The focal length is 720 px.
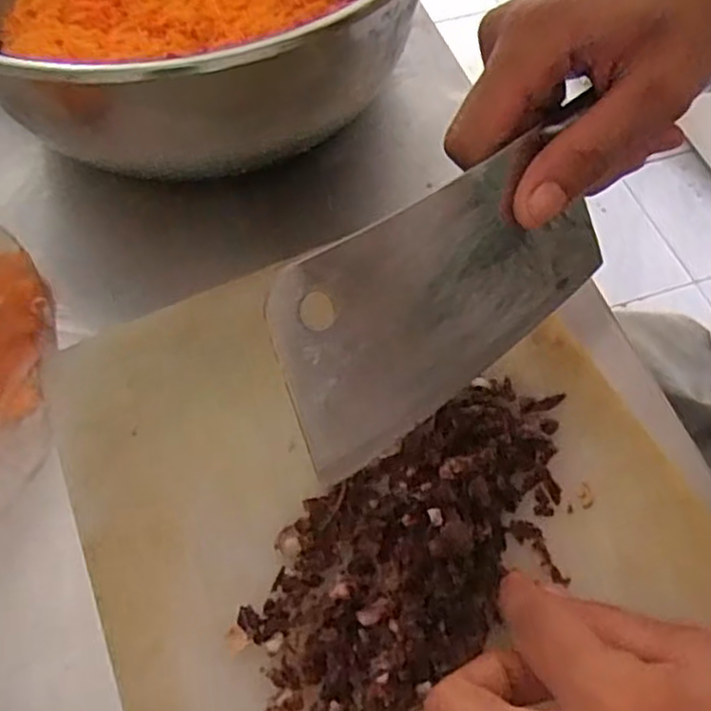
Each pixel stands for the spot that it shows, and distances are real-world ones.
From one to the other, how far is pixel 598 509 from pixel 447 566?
7.0 cm

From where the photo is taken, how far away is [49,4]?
1.331 ft

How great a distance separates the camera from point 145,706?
0.875 feet

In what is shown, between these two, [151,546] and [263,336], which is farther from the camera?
[263,336]

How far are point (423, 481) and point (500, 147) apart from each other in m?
0.13

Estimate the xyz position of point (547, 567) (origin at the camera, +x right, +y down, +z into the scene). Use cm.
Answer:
(7.4, 8.0, 28.0)

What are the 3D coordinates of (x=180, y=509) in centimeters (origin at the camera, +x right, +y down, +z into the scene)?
(-7.0, 6.1, 29.9)

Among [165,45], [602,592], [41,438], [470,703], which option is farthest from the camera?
[165,45]

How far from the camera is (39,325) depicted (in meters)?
0.35

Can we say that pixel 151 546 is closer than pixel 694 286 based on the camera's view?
Yes

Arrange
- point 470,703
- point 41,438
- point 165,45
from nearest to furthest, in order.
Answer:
point 470,703, point 41,438, point 165,45

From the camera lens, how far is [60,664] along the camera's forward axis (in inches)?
11.48

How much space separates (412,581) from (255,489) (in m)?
0.08

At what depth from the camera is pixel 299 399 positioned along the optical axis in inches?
8.80

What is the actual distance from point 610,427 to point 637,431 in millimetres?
12

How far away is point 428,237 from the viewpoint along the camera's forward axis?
240mm

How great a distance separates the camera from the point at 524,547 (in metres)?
0.29

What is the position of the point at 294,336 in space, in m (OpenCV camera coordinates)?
(-0.019, -0.006, 0.221)

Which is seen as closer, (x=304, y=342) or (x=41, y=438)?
(x=304, y=342)

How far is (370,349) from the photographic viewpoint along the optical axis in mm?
234

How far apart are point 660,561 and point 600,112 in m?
0.17

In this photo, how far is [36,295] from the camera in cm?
35.8

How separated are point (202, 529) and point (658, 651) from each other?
0.559 ft
